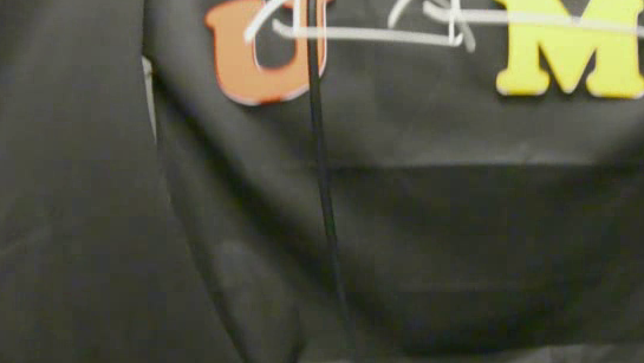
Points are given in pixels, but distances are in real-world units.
> Between pixel [278, 37] and pixel [196, 78], how far is it? Round it. Don't use digits.
Twenty-two centimetres
> From the camera's point of view, is pixel [551, 38] or pixel [346, 205] farther away?
Pixel [346, 205]
> What's the camera's distance to pixel [196, 78]? Round it. Don't use digits.
Eighty-four centimetres
> Camera distance of pixel [619, 219]? Round it. Don't use digits.
Sixty-two centimetres
